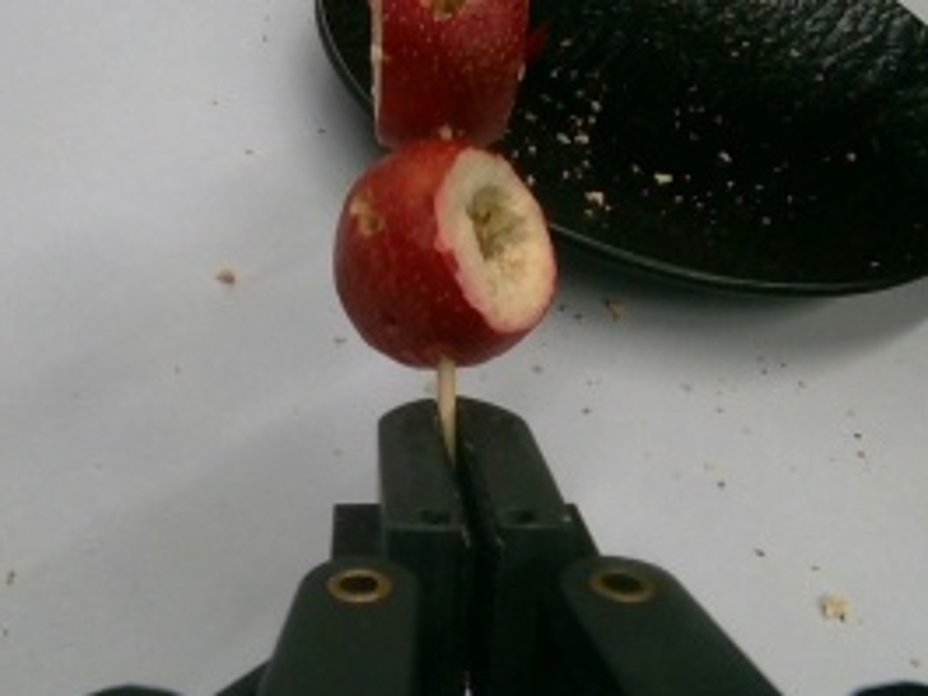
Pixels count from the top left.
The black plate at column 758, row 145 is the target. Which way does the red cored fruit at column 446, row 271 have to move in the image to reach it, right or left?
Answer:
Right.
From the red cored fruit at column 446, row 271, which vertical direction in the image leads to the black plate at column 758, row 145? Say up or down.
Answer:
Up.
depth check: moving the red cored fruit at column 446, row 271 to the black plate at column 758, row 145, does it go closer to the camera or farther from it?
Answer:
Farther.
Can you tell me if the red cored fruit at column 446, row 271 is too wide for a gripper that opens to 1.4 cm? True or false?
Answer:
True.
